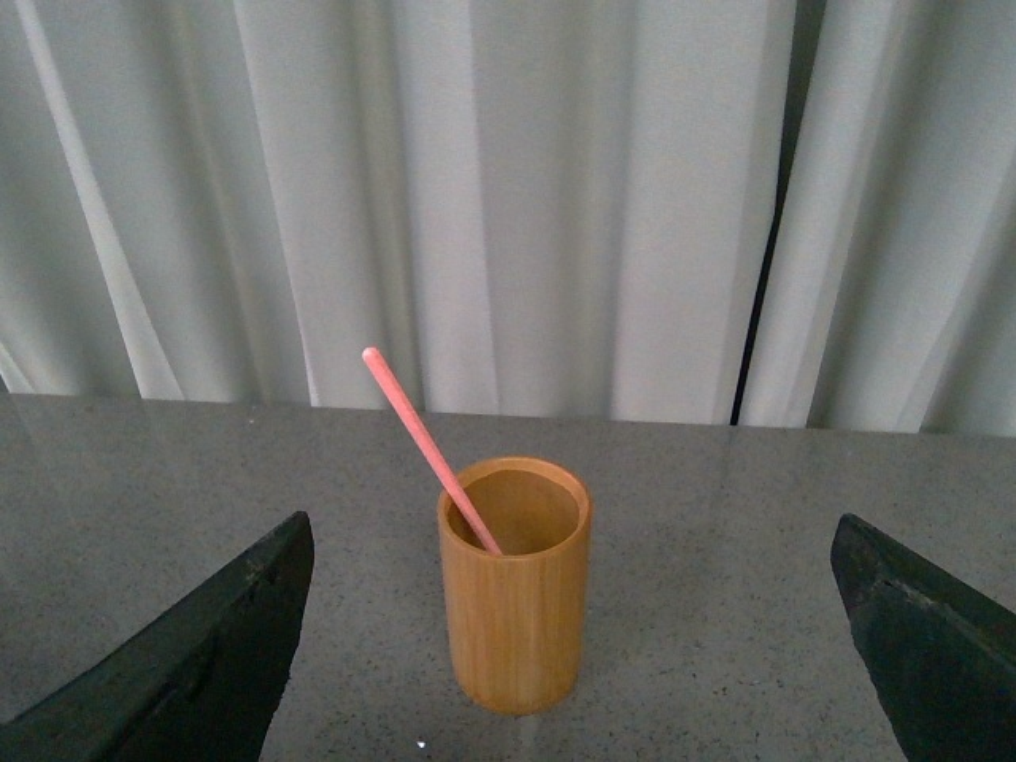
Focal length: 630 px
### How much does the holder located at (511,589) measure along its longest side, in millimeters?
~148 mm

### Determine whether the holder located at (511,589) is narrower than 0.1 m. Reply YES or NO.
YES

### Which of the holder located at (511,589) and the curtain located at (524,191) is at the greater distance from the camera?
the curtain

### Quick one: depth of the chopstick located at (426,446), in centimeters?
~32.0 cm

